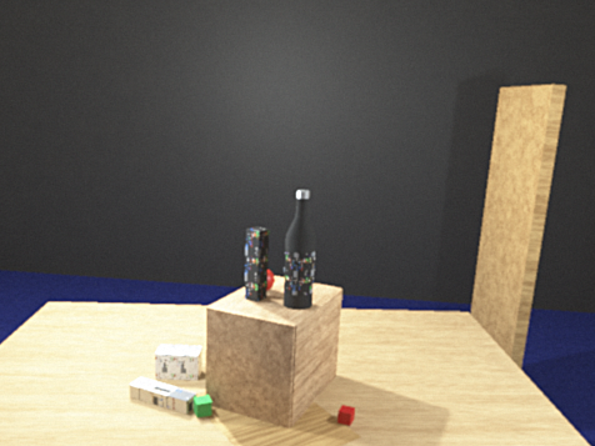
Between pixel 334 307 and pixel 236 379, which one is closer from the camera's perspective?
pixel 236 379

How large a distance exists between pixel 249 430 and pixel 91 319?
0.907 m

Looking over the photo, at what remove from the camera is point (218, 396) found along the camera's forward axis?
1449mm

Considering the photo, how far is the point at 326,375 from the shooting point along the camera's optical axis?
1.572m

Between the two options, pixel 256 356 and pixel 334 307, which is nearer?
pixel 256 356

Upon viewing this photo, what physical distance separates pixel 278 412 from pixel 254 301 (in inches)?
11.35

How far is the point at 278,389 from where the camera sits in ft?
4.479

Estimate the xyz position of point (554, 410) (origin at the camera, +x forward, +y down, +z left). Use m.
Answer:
(1.495, 0.522, -0.714)

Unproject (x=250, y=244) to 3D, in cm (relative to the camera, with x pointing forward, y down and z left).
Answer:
(144.4, 5.5, 12.0)

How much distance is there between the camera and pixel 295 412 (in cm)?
139.0

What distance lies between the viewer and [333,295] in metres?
1.544

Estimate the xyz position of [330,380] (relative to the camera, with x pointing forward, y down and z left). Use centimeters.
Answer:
(160.9, 46.0, -9.6)

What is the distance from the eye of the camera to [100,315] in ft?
6.722

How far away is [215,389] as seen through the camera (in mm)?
1448

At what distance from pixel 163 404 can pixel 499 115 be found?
2.034m

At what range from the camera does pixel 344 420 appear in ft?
4.567

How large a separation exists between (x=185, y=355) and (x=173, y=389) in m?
0.128

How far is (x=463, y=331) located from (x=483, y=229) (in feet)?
2.962

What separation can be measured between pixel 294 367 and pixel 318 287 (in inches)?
12.30

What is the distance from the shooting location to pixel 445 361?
5.820 feet
